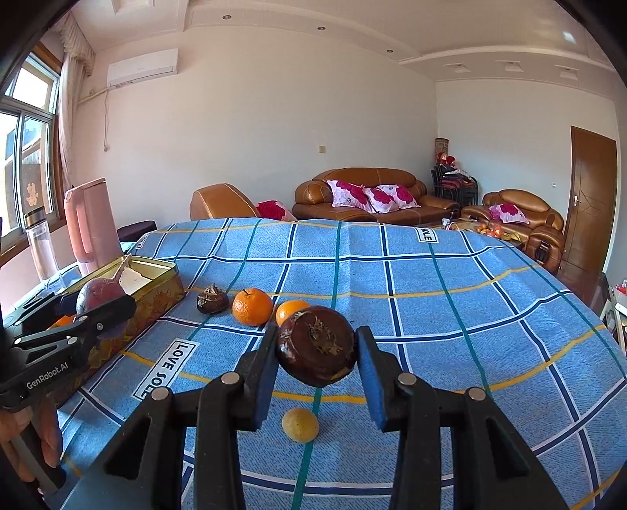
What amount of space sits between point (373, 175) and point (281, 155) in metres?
1.190

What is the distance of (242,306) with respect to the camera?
25.5cm

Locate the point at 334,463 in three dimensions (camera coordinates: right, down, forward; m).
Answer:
(0.012, 0.128, 0.121)

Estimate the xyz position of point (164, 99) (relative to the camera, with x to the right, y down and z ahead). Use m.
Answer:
(-1.549, -1.749, 1.620)

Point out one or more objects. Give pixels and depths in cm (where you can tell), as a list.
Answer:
- clear bottle (39, 243)
- small yellow fruit (300, 425): 13.7 cm
- blue checked tablecloth (431, 314): 26.0 cm
- dark brown water chestnut (316, 351)

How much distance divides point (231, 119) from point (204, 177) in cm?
69.0

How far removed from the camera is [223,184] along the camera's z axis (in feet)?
4.900

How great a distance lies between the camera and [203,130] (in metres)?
1.993

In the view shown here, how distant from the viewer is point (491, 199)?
107.27 inches

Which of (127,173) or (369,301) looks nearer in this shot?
(369,301)

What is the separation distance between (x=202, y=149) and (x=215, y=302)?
8.021ft

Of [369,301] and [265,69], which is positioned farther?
[265,69]

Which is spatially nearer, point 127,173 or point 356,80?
point 127,173

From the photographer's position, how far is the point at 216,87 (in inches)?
72.48

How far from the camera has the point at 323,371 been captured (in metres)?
0.098

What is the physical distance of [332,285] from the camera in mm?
335

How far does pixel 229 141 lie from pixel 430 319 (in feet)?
8.585

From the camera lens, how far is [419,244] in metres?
0.365
